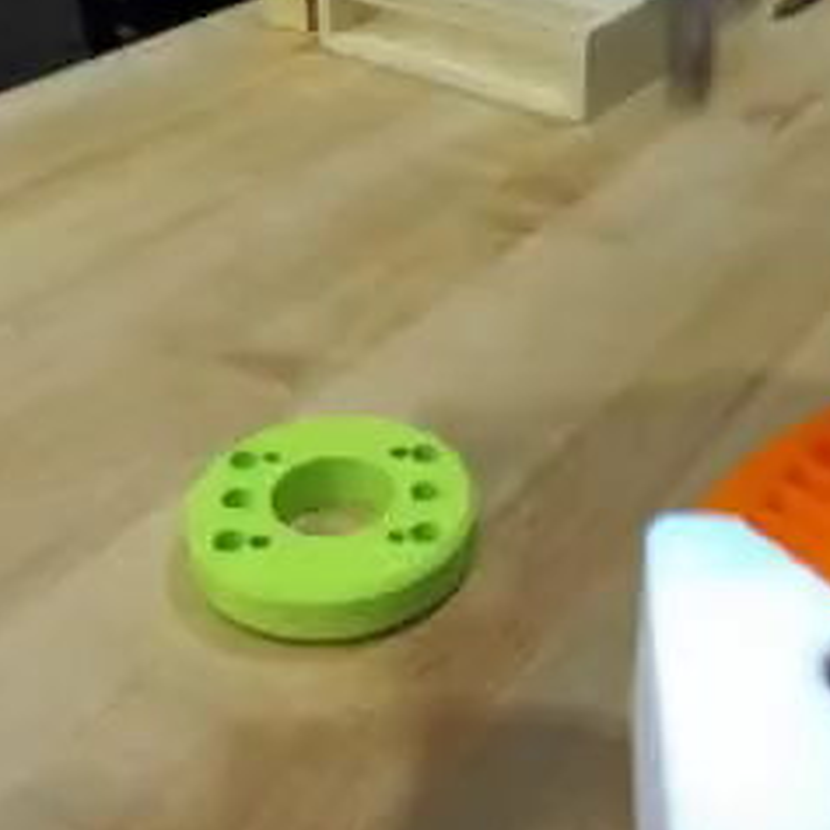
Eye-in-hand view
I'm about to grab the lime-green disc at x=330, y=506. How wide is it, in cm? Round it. about 8 cm
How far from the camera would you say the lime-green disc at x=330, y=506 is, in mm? about 413 mm
